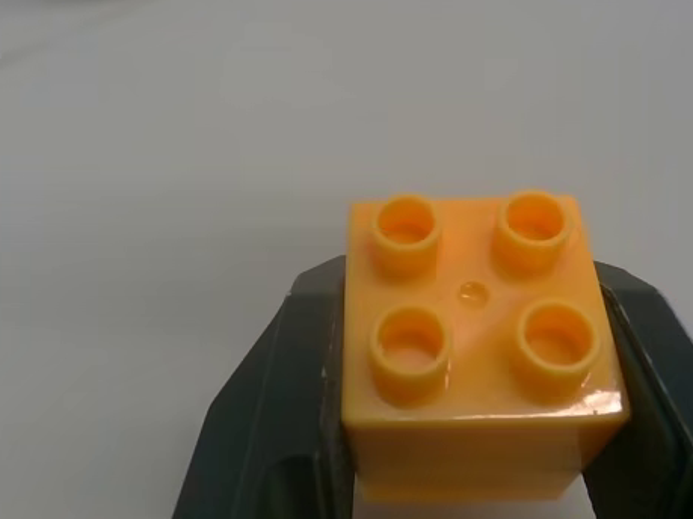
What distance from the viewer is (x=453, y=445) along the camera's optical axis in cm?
7.2

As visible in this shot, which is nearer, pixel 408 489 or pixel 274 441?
pixel 274 441

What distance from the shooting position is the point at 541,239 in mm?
77

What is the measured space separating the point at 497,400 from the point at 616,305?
0.02 m

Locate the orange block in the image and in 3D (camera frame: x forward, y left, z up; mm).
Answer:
[477, 340], at (71, -16, -10)

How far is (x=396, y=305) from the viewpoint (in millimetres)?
69

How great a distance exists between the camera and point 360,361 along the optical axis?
0.07 m

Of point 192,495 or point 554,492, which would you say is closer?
point 192,495

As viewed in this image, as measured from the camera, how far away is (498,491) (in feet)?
0.27

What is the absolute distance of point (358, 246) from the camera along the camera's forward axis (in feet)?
0.26

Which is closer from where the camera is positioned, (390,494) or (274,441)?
(274,441)

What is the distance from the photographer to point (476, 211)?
80mm

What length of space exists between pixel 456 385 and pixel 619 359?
0.02 meters

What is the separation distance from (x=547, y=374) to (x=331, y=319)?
0.03 metres

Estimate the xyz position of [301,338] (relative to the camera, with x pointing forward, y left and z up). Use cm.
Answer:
(7.1, 0.5, -0.9)

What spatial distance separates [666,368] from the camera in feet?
0.21

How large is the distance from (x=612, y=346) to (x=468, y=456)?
0.02m

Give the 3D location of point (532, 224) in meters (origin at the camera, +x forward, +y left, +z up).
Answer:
(0.077, -0.024, 0.005)
